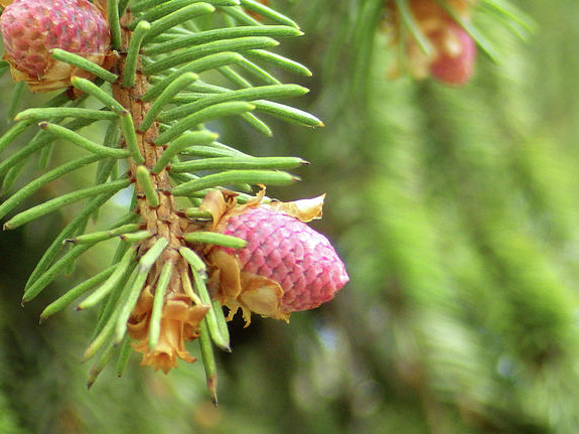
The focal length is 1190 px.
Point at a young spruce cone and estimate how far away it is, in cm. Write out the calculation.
Pixel: (276, 261)
Endpoints: (210, 261), (341, 260)
Span in pixels = √((341 - 210)² + (261 - 260)²) = 131 px
True span ≈ 1.7 cm
Distance from the camera = focal length · true span / span in pixels = 1190 · 1.7 / 131 = 15.4 cm
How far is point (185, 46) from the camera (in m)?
0.16
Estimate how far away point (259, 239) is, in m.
0.15
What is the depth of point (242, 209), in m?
0.16
